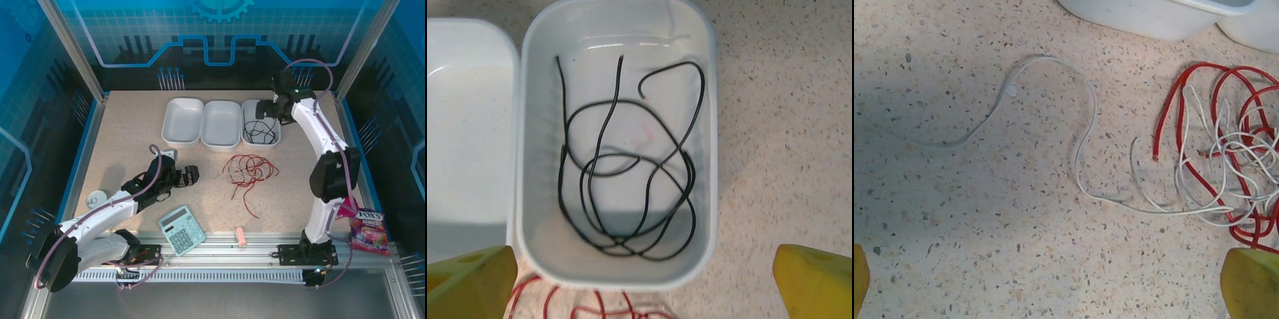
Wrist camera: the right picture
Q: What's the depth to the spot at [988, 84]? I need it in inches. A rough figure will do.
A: Looks like 8 in.
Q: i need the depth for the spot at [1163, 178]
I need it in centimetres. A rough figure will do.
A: 26 cm or so.
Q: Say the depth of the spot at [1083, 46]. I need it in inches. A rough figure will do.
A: About 10 in.
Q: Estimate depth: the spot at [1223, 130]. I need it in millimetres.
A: I'd say 303 mm.
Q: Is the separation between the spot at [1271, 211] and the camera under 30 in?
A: yes
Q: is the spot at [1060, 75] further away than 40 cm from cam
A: no
